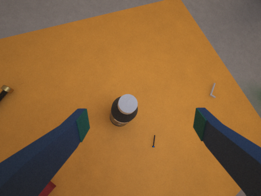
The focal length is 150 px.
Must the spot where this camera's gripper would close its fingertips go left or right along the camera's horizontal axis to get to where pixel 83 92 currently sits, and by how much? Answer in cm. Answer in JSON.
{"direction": "left", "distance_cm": 11.4}

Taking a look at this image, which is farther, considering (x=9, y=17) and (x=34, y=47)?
(x=9, y=17)

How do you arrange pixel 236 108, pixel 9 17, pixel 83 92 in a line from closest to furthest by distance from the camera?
1. pixel 83 92
2. pixel 236 108
3. pixel 9 17

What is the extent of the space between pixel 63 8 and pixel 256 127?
1.360 metres

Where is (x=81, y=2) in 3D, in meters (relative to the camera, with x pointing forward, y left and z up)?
(1.174, 0.374, 0.744)

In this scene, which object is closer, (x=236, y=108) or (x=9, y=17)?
(x=236, y=108)

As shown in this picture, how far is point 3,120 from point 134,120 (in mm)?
256

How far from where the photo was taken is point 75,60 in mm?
362

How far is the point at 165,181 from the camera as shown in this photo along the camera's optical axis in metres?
0.317

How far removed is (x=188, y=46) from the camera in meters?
0.437

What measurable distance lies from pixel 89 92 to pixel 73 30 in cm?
17.2

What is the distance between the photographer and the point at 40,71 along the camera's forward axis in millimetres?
341

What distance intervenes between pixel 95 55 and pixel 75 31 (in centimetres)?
8.1

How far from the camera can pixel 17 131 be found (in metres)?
0.301

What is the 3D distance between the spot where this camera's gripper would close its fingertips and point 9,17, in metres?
1.339

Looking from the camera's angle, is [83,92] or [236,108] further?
[236,108]

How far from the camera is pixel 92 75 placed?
14.10 inches

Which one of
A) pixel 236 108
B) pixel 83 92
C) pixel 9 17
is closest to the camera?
pixel 83 92

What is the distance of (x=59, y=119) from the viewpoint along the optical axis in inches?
12.54

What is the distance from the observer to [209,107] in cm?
38.8

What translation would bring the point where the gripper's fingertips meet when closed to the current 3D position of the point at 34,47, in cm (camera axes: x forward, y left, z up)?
(24.1, 22.6, 13.0)

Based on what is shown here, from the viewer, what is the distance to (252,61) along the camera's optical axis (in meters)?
1.337

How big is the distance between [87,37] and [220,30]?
1514 millimetres

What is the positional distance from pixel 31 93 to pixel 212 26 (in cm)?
162.1

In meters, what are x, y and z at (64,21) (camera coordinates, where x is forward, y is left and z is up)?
(1.102, 0.469, 0.559)

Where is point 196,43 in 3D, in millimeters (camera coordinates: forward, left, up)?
(446, -211, 173)
